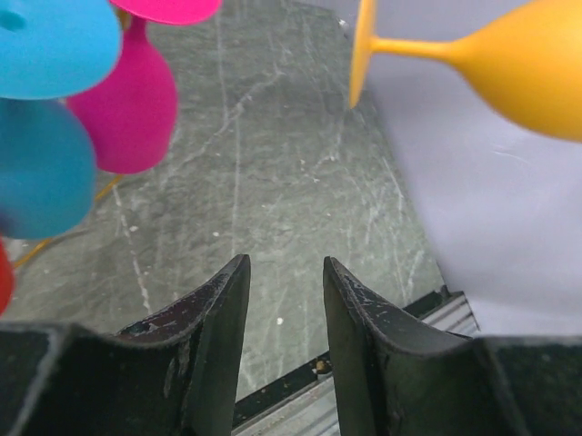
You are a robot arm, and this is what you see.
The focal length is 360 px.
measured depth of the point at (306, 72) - 74.0 cm
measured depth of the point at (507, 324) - 73.6 cm
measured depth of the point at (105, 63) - 14.4 cm
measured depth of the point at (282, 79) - 69.3 cm
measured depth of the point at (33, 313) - 37.4 cm
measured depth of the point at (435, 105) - 76.7 cm
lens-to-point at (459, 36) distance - 70.3 cm
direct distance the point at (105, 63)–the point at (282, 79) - 59.1 cm
